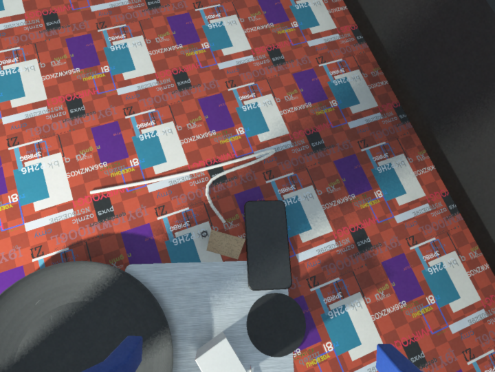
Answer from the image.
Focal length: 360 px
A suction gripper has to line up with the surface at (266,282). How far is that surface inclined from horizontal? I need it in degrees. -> About 0°.
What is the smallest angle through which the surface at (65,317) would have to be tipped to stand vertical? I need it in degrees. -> About 90°.
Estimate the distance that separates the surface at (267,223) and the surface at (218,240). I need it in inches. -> About 3.6 inches.
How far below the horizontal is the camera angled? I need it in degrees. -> About 71°.
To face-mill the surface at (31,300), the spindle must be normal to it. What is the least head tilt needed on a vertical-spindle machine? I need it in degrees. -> About 21°.
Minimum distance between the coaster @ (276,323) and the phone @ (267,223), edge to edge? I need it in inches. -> About 0.2 inches.
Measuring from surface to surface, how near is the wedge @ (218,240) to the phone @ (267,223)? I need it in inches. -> About 0.3 inches.
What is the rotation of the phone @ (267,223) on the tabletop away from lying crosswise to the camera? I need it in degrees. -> About 87°.
